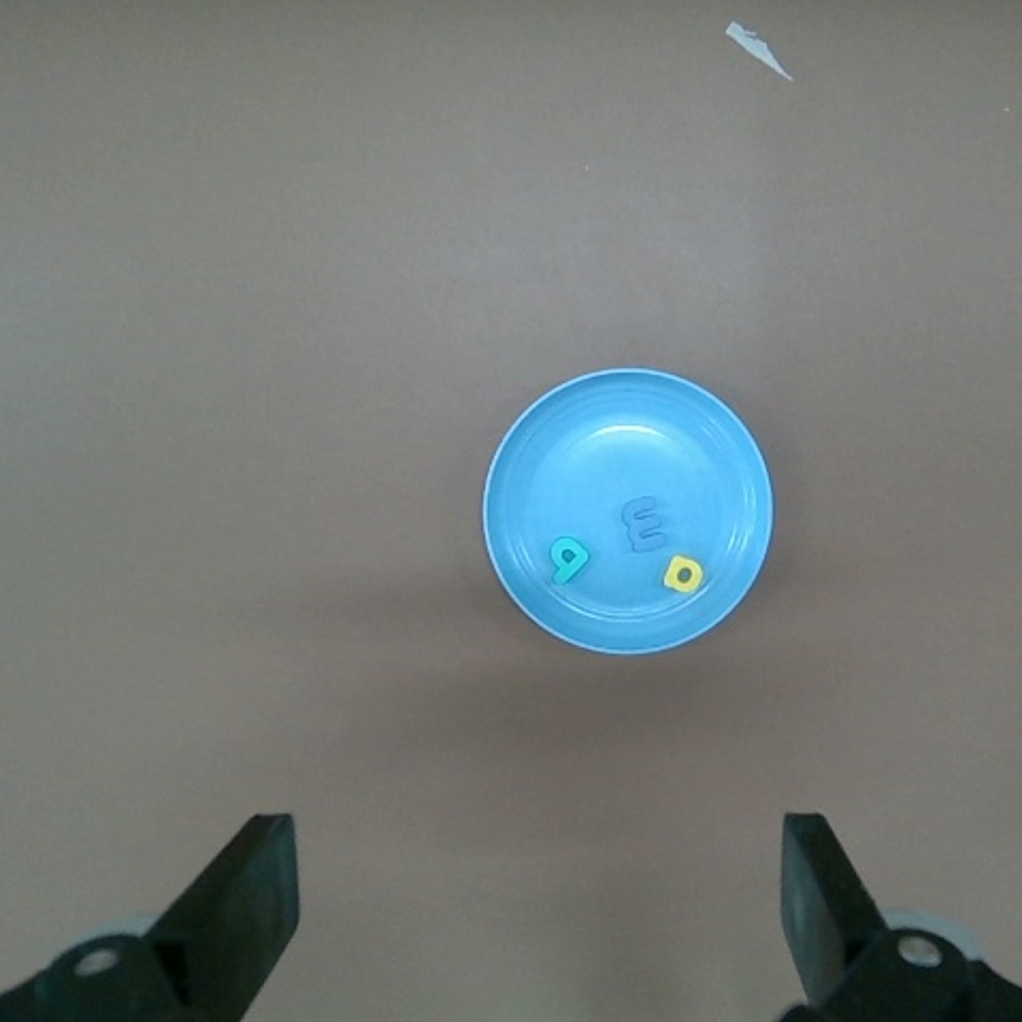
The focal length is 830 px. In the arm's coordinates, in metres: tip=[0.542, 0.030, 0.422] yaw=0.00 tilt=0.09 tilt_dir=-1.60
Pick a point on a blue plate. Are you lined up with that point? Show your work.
Blue plate: at (627, 495)
Where the gripper would land: (581, 502)
Error right in the image: about 0.032 m
Error up in the image: about 0.005 m
Image right, in the arm's axes = (cos(yaw), sin(yaw)) = (cos(0.00), sin(0.00)) = (1.000, 0.000)
Image up, in the arm's axes = (-sin(yaw), cos(yaw)) = (0.000, 1.000)
Move = error right * image right + error up * image up = 0.032 * (1.000, 0.000) + 0.005 * (0.000, 1.000) = (0.032, 0.005) m
Target = tip + move = (0.542, 0.030) + (0.032, 0.005) = (0.574, 0.035) m
Length of the move = sqrt(0.032^2 + 0.005^2) = 0.032 m
Lined up (within 0.02 m)? 0.032 >= 0.02, so no
